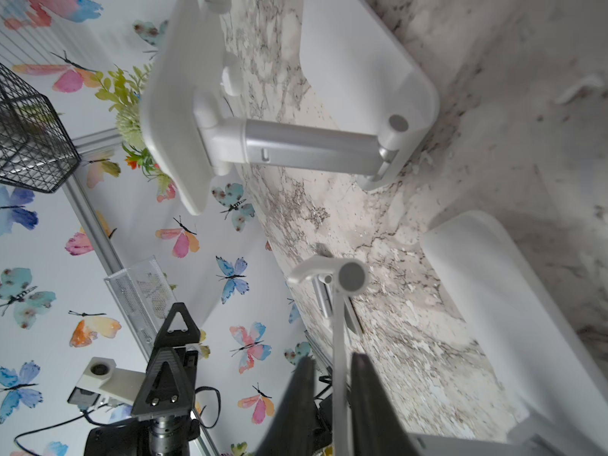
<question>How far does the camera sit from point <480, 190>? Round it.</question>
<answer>0.10 m</answer>
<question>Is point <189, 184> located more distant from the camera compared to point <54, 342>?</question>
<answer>No</answer>
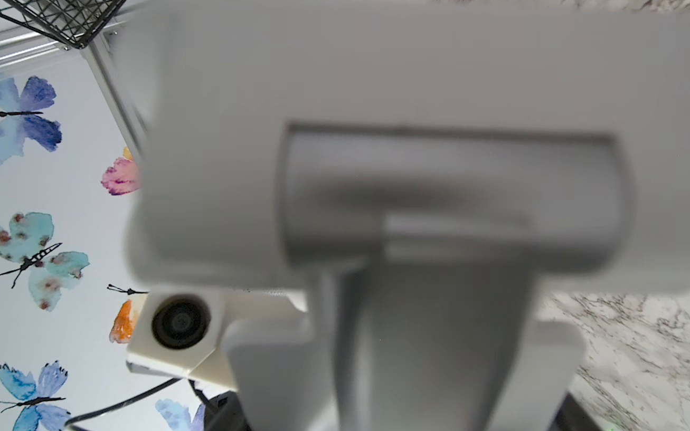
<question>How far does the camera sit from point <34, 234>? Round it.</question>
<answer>0.62 m</answer>
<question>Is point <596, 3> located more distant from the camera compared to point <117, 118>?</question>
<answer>No</answer>
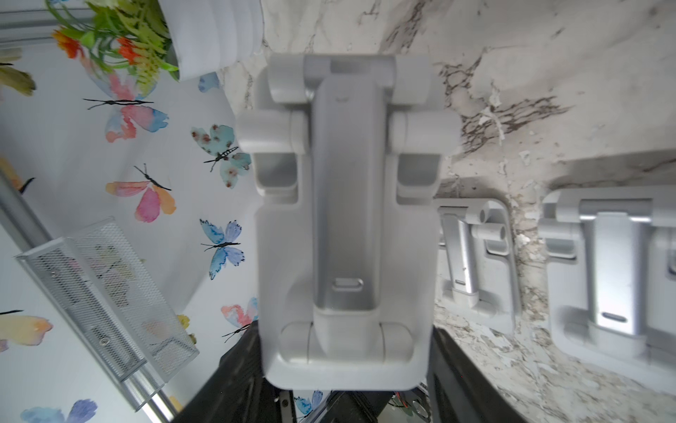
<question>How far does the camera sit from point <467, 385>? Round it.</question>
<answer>0.07 m</answer>
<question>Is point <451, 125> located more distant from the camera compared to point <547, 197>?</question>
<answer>No</answer>
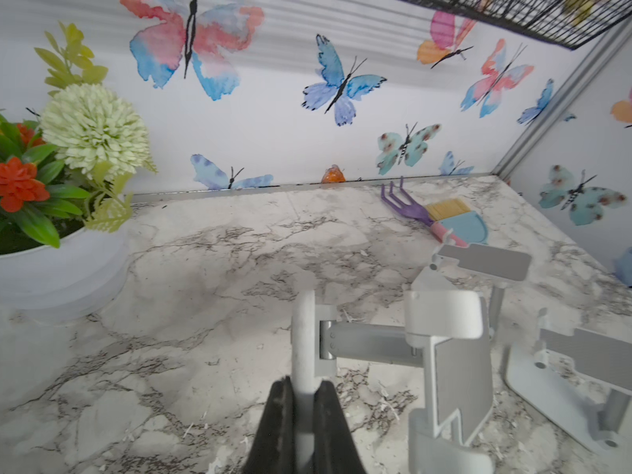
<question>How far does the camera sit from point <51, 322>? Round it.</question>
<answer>0.23 m</answer>
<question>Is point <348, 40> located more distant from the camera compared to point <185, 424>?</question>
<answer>Yes</answer>
